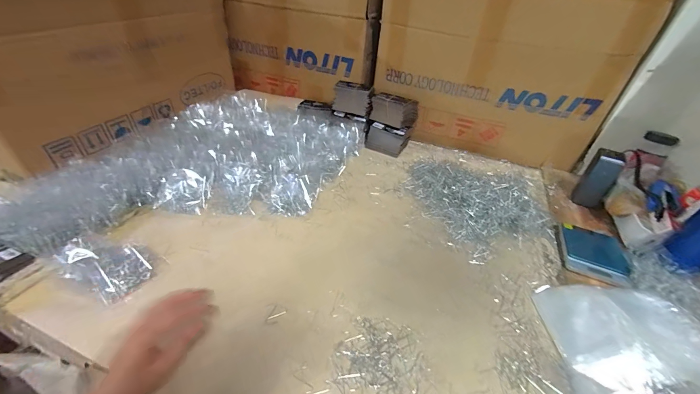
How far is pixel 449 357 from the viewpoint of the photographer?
0.414m

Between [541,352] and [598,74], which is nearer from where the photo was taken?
[541,352]

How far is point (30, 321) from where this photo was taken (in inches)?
16.26

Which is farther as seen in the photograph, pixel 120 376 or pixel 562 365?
pixel 562 365

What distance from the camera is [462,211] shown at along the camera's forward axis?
609 mm

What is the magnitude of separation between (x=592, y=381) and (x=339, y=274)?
14.57 inches

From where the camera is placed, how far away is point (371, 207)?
0.640 metres

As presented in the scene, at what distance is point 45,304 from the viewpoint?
43.3 cm

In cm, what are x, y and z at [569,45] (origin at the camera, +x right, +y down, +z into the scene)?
(45.5, -31.4, 61.8)

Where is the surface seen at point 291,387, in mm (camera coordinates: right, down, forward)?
(-73, 238, 372)

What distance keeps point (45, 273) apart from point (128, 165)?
235mm

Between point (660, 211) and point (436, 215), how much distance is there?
394 millimetres

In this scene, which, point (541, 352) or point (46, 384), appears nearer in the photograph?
point (541, 352)

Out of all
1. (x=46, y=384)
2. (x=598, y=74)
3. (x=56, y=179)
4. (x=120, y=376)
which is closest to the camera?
(x=120, y=376)

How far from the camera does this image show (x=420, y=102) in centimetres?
80.2

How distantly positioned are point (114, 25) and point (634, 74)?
109.3 cm

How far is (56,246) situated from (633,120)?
45.71 inches

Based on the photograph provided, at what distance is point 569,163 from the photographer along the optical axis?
2.544 ft

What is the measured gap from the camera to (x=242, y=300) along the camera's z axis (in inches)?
17.68

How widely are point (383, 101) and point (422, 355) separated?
578mm

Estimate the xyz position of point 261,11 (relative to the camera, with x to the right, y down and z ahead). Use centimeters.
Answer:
(-24.2, -50.9, 82.0)

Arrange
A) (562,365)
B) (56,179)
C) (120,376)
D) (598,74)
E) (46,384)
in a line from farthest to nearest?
(598,74) → (56,179) → (46,384) → (562,365) → (120,376)

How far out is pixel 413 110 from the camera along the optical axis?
0.757 m
